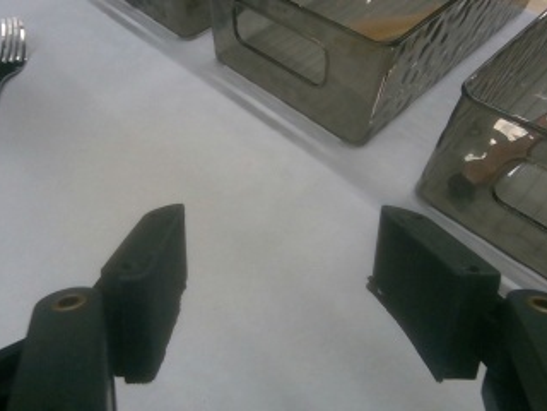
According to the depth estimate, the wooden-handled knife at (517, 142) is 0.166 m from the camera.
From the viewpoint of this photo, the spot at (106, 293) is 0.066 m away.
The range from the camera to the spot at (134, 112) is 0.270 m.
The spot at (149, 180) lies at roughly 0.234 m from the camera.
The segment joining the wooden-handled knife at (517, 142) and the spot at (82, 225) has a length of 0.226 m.
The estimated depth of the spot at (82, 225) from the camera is 0.214 m.
